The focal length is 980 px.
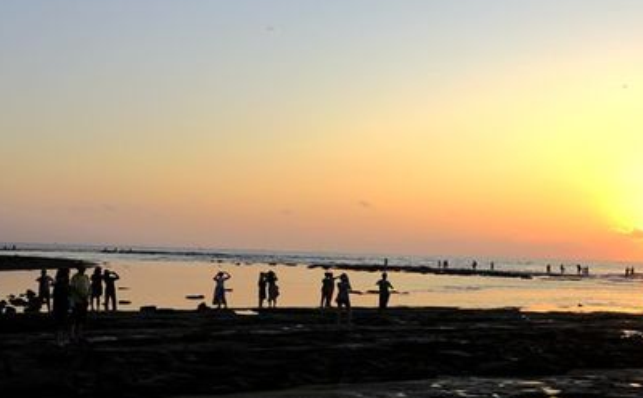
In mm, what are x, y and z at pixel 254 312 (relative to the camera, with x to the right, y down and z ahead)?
(-3071, 5336, 46076)

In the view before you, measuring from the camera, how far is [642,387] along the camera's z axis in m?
22.4

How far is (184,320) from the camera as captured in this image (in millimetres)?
39263

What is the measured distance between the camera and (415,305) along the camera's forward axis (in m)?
59.4

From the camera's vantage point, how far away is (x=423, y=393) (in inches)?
826

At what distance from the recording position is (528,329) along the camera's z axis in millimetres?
39214

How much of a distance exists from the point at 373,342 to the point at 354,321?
407 inches

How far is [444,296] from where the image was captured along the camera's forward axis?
250 ft

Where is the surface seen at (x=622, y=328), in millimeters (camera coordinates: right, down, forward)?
(13612, 5862, 43082)

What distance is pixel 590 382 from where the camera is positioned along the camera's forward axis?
2352cm

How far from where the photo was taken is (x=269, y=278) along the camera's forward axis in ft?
168

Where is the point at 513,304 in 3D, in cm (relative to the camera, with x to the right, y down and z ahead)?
(1344, 739, 6734)

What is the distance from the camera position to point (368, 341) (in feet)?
104
